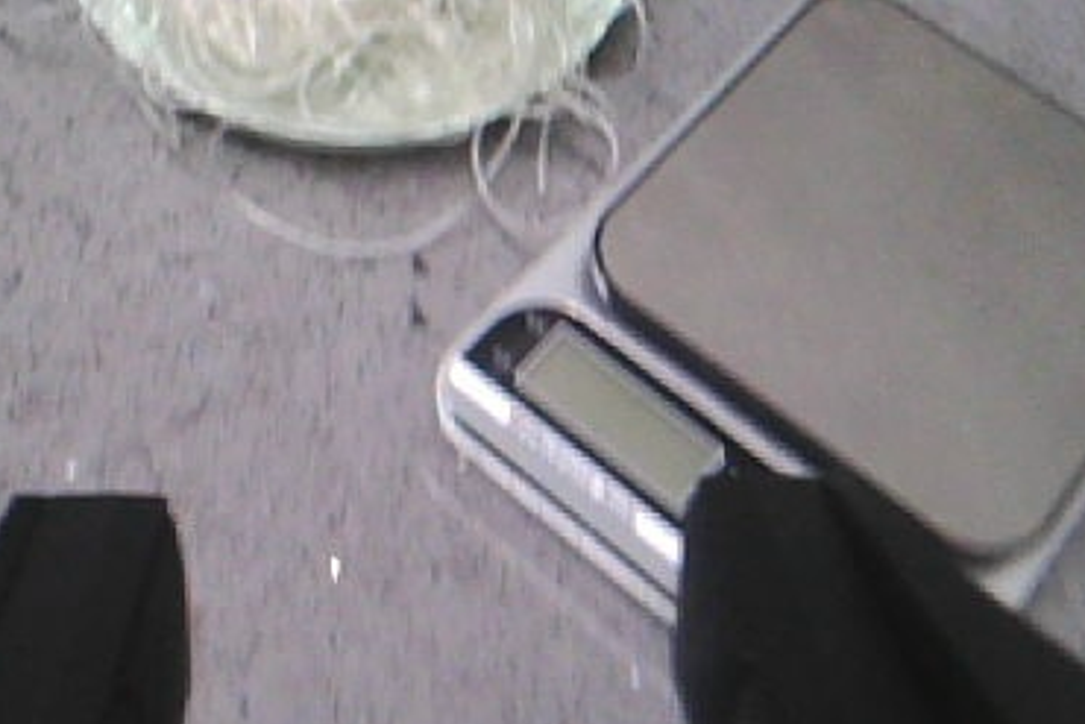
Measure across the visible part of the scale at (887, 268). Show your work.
Physical size ~ 14.3 cm
Edges: (610, 194), (1083, 509)
Apparent size = sqrt((1083 - 610)**2 + (509 - 194)**2) = 568 px
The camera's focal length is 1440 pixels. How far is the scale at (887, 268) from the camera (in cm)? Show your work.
Distance from the camera = focal length * physical size / apparent size = 1440 * 14.3 / 568 = 36.3 cm
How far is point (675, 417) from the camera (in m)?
0.377
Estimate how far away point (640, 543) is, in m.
0.360
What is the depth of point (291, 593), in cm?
36.6
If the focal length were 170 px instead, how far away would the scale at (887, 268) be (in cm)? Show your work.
Distance from the camera = focal length * physical size / apparent size = 170 * 14.3 / 568 = 4.3 cm
